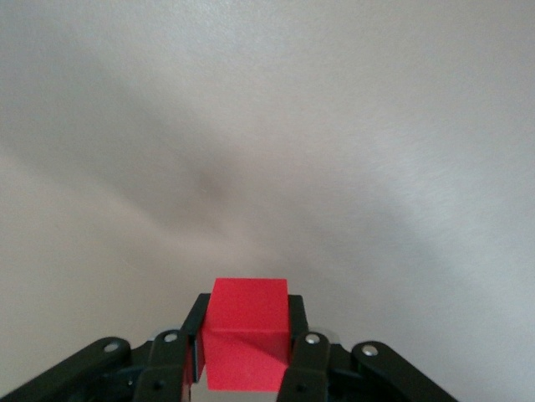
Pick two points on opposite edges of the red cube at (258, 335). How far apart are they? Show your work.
True span ≈ 3.4 cm
Opposite edges: (202, 335), (290, 335)
Span in pixels = 290 - 202 = 88 px
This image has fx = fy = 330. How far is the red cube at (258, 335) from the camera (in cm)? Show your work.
Depth = focal length × true span / span in pixels = 330 × 3.4 / 88 = 12.8 cm
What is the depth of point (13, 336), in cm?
25.5
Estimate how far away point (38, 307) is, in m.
0.248
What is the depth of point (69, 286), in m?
0.244
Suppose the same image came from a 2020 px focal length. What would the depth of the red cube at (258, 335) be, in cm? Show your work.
Depth = focal length × true span / span in pixels = 2020 × 3.4 / 88 = 78.0 cm
